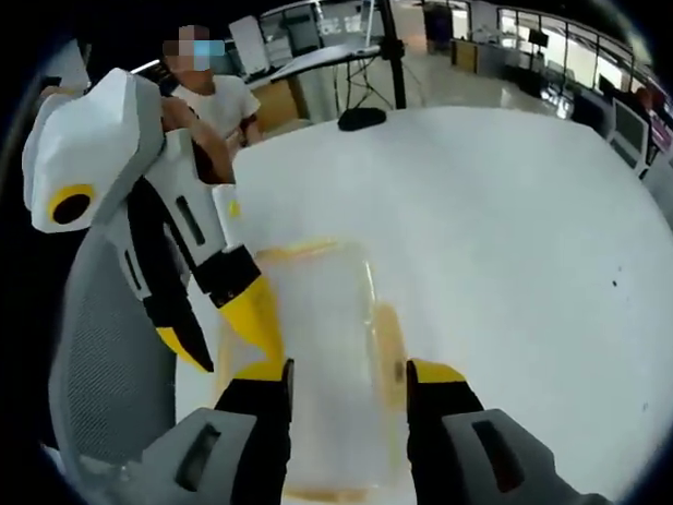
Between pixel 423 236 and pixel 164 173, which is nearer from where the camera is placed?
pixel 164 173

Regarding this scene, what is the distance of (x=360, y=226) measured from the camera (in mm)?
266

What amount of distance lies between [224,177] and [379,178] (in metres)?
0.236

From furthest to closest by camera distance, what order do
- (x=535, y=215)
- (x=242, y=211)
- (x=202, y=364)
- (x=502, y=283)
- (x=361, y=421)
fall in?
(x=242, y=211) → (x=535, y=215) → (x=502, y=283) → (x=361, y=421) → (x=202, y=364)

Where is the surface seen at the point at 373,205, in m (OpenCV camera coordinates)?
(0.046, -0.058, 0.281)

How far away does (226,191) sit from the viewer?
9.5 centimetres

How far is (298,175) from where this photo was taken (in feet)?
1.183

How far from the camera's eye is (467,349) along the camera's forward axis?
0.163m

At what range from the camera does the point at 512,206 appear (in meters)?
0.233

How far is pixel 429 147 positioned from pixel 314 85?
1.828 meters

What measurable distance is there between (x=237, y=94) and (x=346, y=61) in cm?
56.1

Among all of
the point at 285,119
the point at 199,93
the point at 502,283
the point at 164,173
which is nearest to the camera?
the point at 164,173

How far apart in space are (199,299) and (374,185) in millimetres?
282

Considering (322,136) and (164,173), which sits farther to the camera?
(322,136)

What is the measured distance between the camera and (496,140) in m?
0.322

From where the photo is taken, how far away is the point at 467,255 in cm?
21.3

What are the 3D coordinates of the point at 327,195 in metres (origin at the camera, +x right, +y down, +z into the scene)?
(-0.012, -0.078, 0.312)

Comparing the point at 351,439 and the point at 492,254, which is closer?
the point at 351,439

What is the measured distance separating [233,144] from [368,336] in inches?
35.18

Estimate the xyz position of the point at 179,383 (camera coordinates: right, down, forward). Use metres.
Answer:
(-0.196, 0.158, 0.202)

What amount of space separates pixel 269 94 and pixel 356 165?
1.457 metres

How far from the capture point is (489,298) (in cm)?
18.2

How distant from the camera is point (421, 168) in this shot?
0.999ft
